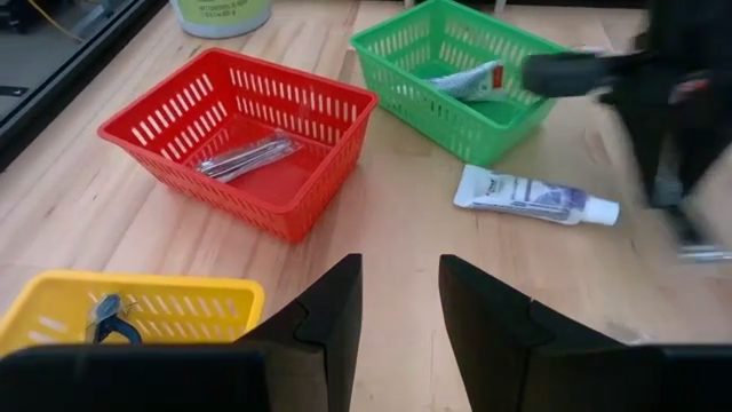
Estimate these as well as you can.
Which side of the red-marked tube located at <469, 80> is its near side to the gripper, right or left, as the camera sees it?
Left.
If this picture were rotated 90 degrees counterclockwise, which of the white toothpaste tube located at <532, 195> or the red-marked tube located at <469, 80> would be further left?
The red-marked tube.
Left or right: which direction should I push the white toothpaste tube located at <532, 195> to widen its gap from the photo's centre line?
Right.
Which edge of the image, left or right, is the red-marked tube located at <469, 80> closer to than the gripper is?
Right.
